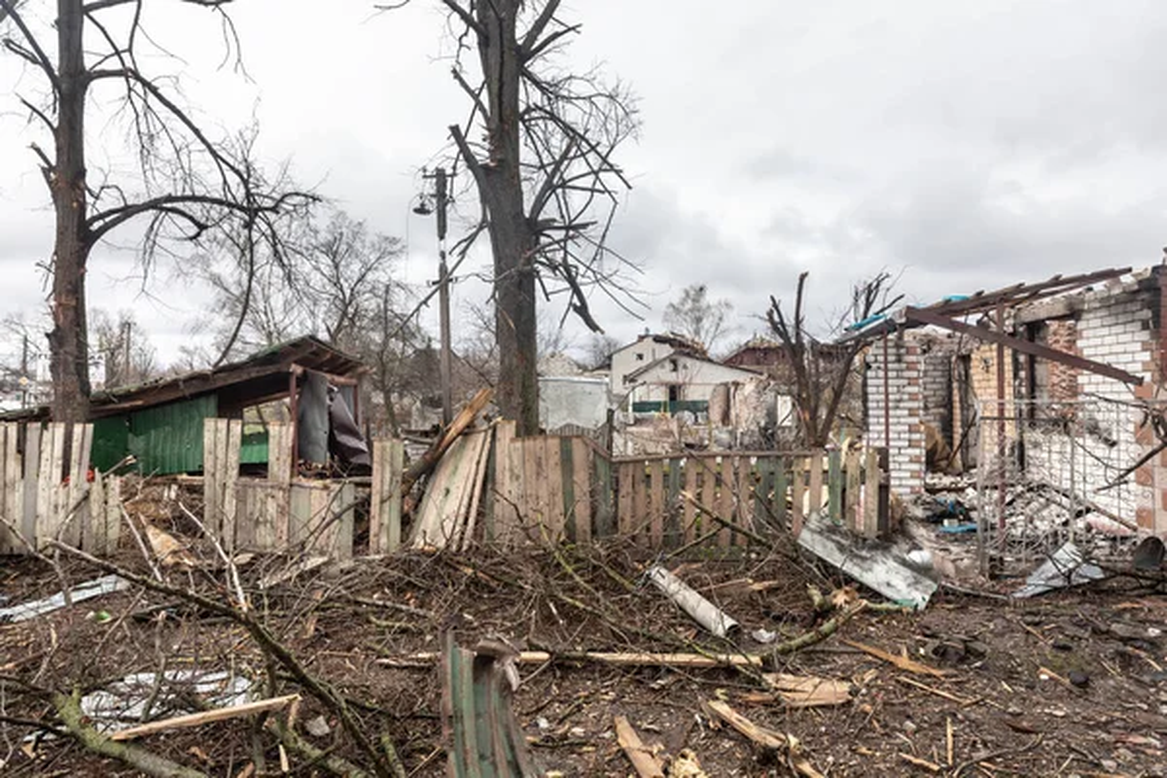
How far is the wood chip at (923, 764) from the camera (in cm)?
325.0
